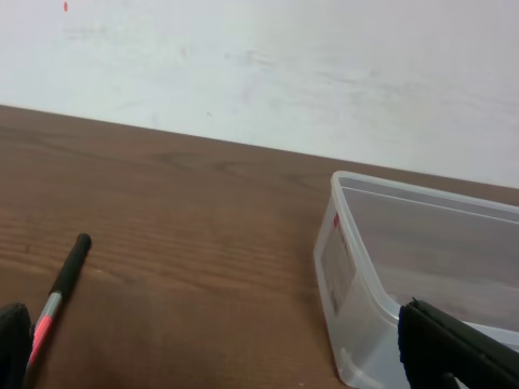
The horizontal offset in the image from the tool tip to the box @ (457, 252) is 26.0 cm to the right.
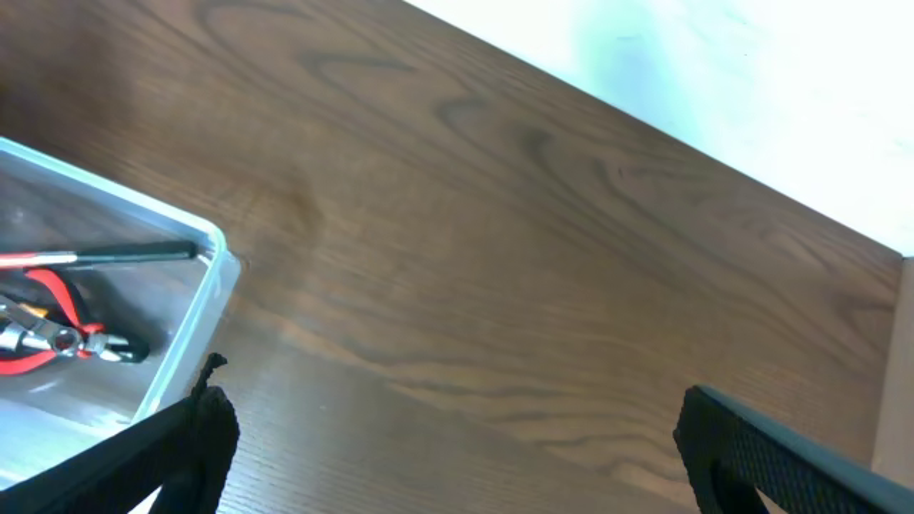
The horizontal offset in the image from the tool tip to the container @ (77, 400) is 29.2 cm to the left.
